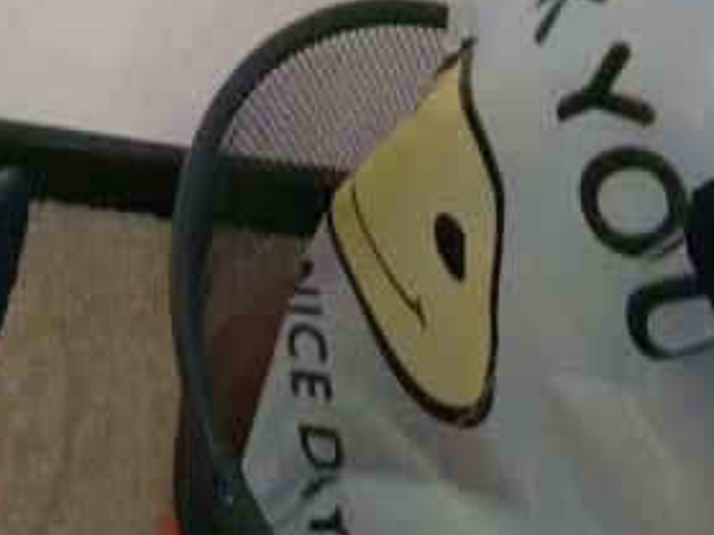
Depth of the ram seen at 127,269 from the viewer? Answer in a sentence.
No ram in view, so I can't say.

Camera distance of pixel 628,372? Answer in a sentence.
The distance from the camera to pixel 628,372 is 20.9 cm.

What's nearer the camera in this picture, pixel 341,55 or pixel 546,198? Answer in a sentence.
Of the two, pixel 341,55 and pixel 546,198, the one nearest the camera is pixel 546,198.

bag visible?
Yep.

